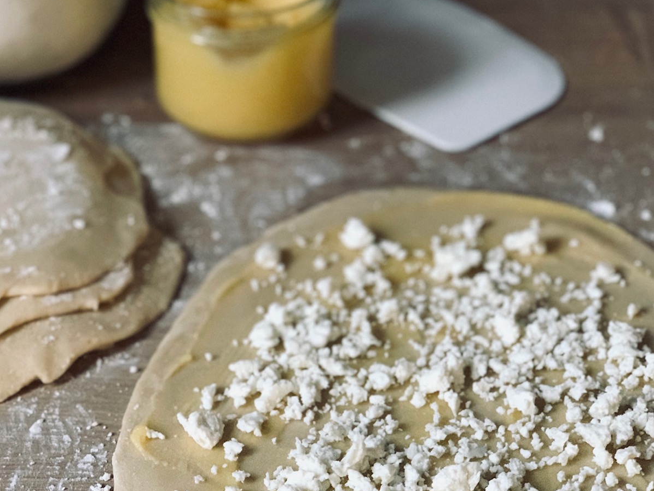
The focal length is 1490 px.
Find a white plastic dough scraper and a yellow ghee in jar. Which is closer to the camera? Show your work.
White plastic dough scraper: at (437, 63), depth ≈ 71.4 cm
Yellow ghee in jar: at (243, 47), depth ≈ 64.1 cm
Comparison: 64.1 < 71.4
Closer to the camera: yellow ghee in jar
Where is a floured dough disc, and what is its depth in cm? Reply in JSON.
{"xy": [27, 348], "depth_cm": 57.1}
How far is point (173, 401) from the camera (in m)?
0.556
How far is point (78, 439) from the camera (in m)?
0.554
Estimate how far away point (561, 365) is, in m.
0.559
